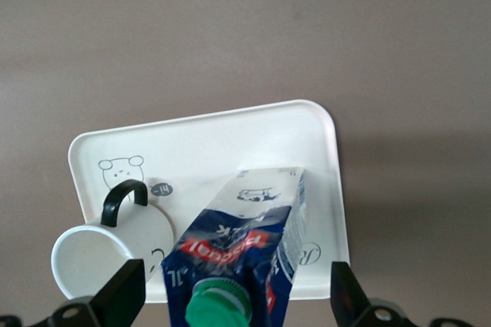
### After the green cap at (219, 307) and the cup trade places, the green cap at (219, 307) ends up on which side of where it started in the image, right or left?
left

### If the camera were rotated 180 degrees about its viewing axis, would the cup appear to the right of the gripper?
yes

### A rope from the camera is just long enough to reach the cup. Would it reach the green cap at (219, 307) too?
yes

